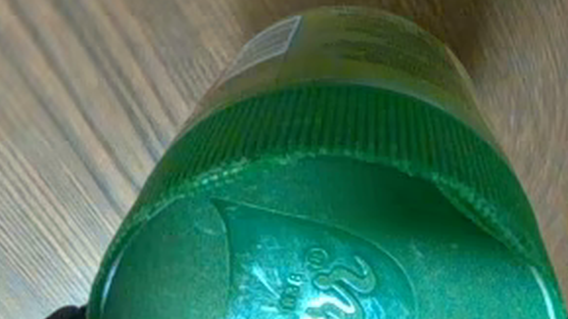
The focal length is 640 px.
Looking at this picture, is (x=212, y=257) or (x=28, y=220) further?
(x=28, y=220)

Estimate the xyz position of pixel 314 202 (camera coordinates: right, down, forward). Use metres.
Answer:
(0.004, 0.005, 0.078)

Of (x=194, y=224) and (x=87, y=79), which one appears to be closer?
(x=194, y=224)

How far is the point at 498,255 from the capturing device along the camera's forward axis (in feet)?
0.25

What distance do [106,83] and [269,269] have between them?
11.4cm

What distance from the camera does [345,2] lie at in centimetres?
16.7

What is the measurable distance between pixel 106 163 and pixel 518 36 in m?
0.12

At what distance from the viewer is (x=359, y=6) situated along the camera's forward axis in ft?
0.54

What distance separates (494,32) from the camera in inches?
6.66

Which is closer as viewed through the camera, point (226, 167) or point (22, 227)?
point (226, 167)

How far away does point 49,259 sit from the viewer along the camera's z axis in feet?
0.67

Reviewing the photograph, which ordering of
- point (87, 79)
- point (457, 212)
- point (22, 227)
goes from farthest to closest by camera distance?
1. point (22, 227)
2. point (87, 79)
3. point (457, 212)

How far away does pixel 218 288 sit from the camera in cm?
8.4

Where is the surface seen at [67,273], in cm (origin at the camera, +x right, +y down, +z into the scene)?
(-6.8, 3.5, 20.6)

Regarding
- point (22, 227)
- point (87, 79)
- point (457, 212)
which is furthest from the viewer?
point (22, 227)

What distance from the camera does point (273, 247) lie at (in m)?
0.08

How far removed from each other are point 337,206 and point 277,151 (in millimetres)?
10

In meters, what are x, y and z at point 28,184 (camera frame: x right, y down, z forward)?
(-0.076, 0.007, 0.194)

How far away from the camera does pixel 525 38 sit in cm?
16.9

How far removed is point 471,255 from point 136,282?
0.137ft

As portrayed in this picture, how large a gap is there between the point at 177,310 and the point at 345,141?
3.1 cm

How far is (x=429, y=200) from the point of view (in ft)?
0.25
